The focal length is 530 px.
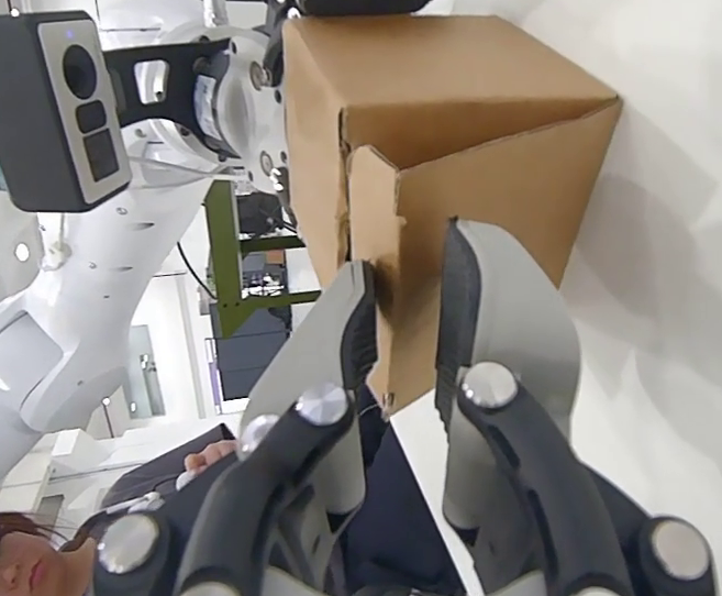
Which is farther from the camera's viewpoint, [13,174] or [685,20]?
[13,174]

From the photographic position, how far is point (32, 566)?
814 millimetres

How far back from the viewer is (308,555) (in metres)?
0.08

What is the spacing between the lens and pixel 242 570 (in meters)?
0.07

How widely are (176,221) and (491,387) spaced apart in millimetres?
343

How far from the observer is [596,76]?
14.6 cm

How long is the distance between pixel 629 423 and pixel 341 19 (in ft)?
0.53

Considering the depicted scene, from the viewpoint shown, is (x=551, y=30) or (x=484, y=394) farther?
(x=551, y=30)

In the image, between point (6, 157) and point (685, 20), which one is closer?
point (685, 20)

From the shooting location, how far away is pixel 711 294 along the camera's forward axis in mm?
116

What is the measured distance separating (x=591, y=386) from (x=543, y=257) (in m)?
0.05

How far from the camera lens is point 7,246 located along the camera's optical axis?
6059mm

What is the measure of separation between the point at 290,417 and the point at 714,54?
0.12 m

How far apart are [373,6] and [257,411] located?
14.6 cm

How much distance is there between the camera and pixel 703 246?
116 millimetres

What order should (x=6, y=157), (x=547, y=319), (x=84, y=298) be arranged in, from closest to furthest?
(x=547, y=319)
(x=6, y=157)
(x=84, y=298)

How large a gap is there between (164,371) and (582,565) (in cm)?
640.6

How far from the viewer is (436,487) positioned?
384 millimetres

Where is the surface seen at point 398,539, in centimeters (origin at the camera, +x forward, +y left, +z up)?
(74.9, -5.1, -33.5)

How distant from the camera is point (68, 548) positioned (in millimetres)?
877

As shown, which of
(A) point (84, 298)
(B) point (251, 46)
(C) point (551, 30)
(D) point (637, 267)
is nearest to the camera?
(D) point (637, 267)

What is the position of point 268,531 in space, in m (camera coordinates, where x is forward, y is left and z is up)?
(0.072, 0.012, -0.030)

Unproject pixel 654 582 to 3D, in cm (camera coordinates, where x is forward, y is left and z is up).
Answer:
(6.1, -3.6, -3.5)
